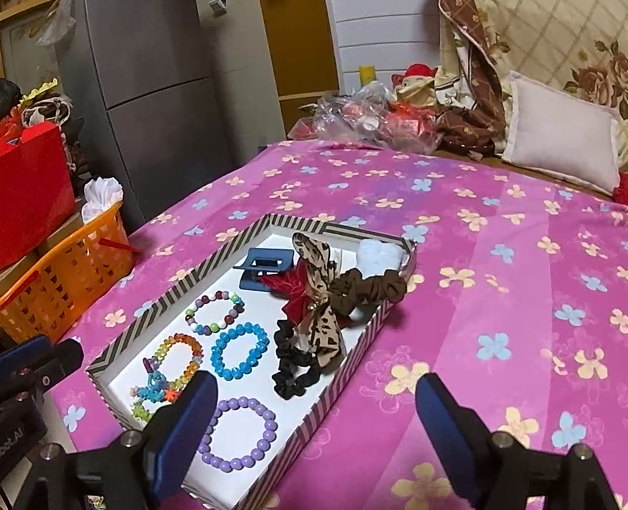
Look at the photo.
Q: which one is more distant the leopard bow @ (320, 302) or the grey fridge @ (152, 81)
Tell me briefly.
A: The grey fridge, I'd say.
Q: Which is nearest the camera out of the spot at pixel (448, 68) and the brown scrunchie @ (368, 289)? Tell me briefly.
A: The brown scrunchie @ (368, 289) is closer.
Q: Is the striped-rim white tray @ (134, 333) or is the spot at pixel (343, 131) the farther one from the camera? Tell me briefly.
A: Looks like the spot at pixel (343, 131).
Q: Need to know the nearer one: the spot at pixel (271, 71) or the spot at pixel (293, 268). Tell me briefly.
A: Pretty sure it's the spot at pixel (293, 268).
